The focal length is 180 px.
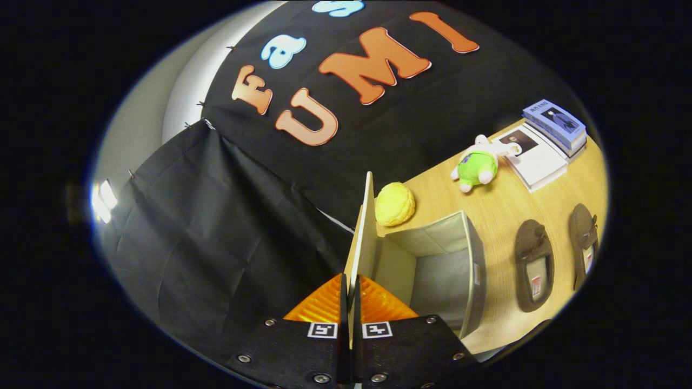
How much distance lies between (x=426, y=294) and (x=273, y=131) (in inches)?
41.55

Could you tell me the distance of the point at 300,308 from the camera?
3.56 inches

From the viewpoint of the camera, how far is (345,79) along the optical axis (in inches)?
21.65

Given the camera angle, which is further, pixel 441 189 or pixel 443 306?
pixel 441 189

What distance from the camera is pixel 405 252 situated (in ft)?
1.406

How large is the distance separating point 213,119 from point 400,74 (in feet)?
3.973

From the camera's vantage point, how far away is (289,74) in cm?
56.4

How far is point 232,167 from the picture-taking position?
2.974ft

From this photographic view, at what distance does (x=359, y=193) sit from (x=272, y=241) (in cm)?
59.4

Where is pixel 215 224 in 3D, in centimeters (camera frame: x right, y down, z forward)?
(-71.4, 13.9, 73.7)

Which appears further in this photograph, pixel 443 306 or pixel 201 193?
pixel 201 193

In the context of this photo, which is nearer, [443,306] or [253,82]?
[443,306]

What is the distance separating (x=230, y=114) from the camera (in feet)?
2.583

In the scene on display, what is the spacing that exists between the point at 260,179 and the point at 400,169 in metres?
0.813

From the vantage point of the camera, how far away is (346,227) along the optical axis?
1.267m

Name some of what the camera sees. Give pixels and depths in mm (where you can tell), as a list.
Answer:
- yellow round plush [394,204]: 597 mm
- grey fabric storage box [471,253]: 227 mm
- white book [535,156]
- table [505,210]

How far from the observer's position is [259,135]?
88.0 cm

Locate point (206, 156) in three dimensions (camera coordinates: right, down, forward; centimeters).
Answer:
(-90.9, -32.4, 81.3)
